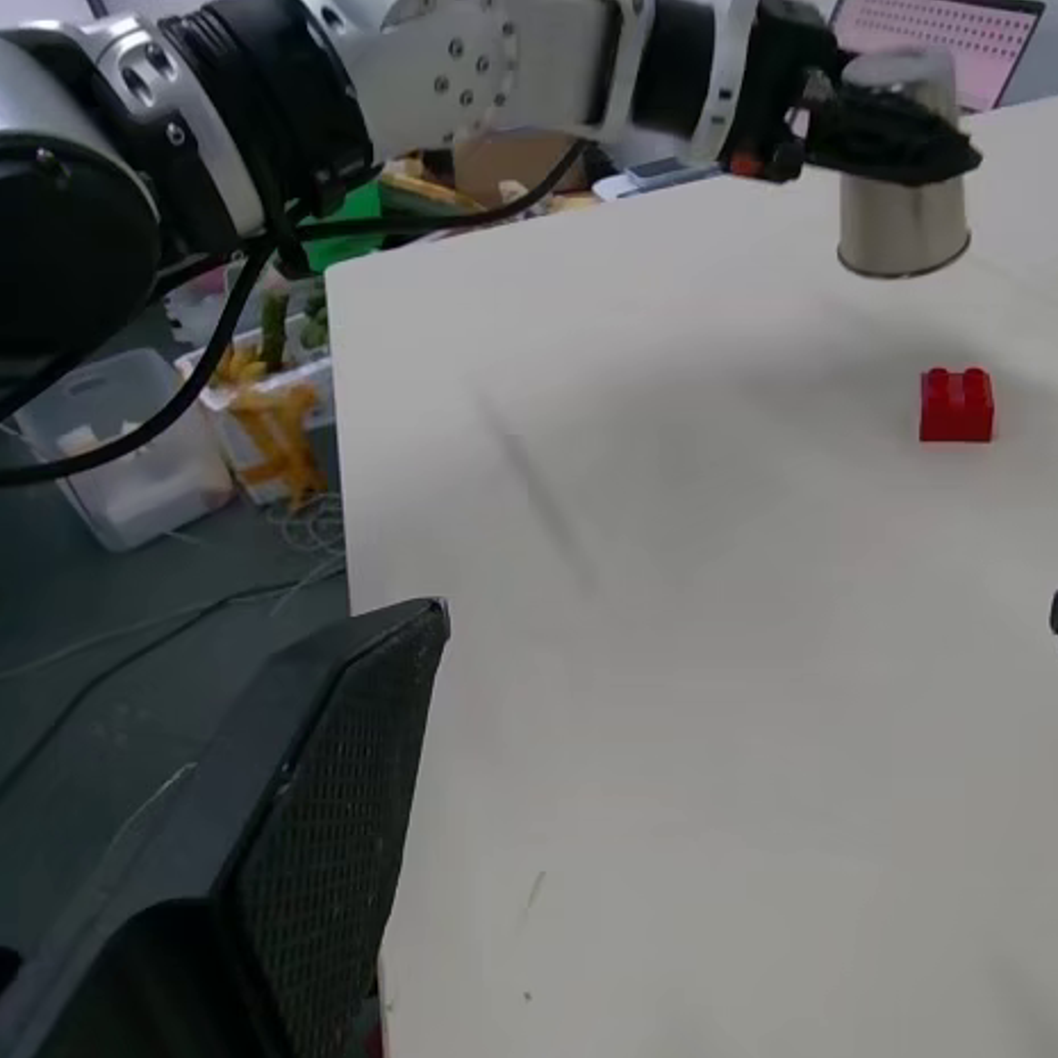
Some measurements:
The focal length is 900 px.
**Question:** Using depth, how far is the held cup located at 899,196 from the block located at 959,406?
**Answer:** 0.092 meters.

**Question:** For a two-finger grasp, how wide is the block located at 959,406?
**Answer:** 0.030 meters.

